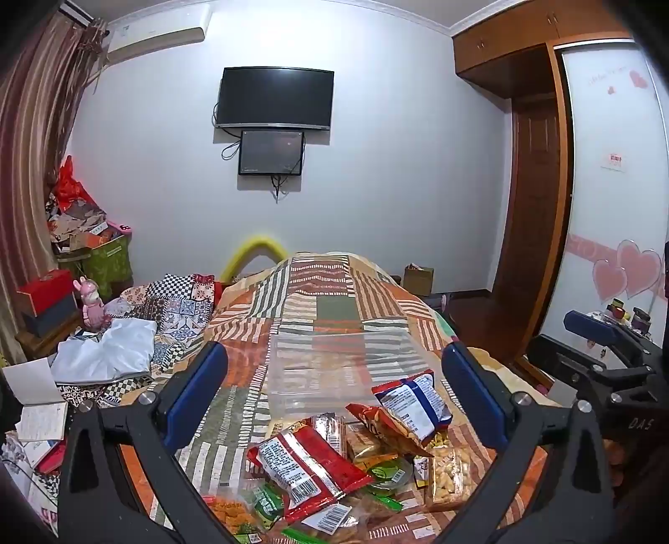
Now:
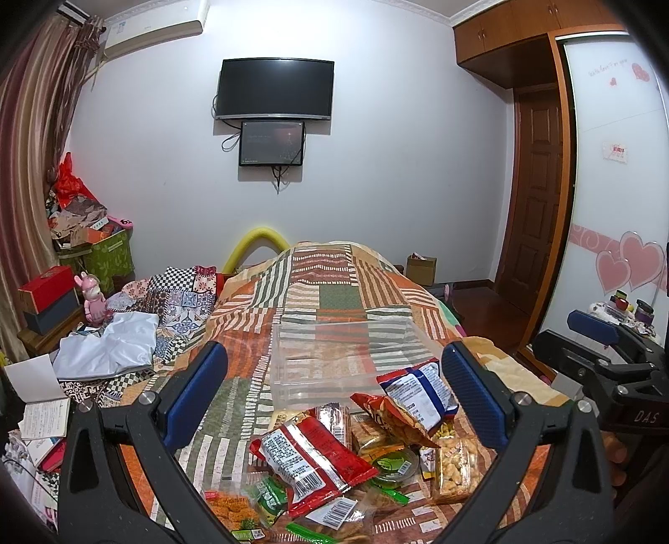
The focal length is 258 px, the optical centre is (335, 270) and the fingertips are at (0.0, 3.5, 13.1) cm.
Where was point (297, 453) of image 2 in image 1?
[293, 460]
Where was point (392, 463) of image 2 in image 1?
[386, 472]
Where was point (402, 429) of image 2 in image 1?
[396, 438]
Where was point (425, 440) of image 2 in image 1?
[418, 449]
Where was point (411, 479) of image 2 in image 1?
[405, 487]
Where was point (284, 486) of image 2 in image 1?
[281, 492]
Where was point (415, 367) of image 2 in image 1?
[410, 378]
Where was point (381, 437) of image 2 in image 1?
[375, 446]
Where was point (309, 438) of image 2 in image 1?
[305, 446]
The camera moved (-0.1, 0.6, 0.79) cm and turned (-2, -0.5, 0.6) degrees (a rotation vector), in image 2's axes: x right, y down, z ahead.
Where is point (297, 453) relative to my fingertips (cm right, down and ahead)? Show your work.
In image 1: (293, 460)
Lens distortion: too large to triangulate
Depth by eye ≈ 20.4 cm
Right of the camera ≈ -3.8 cm
Down from the camera ≈ 18.0 cm
Offset = (right, down, depth) - fingertips = (-3.8, 18.0, 20.4) - (0.0, 3.5, 13.1) = (-3.8, 14.5, 7.3) cm
Would closing now pinch that exact spot? no
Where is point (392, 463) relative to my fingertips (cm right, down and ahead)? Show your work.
In image 1: (386, 472)
Lens distortion: too large to triangulate
Depth by eye ≈ 21.1 cm
Right of the camera ≈ 6.0 cm
Down from the camera ≈ 20.5 cm
Offset = (right, down, depth) - fingertips = (6.0, 20.5, 21.1) - (0.0, 3.5, 13.1) = (6.0, 17.0, 8.0) cm
Would closing now pinch that exact spot? no
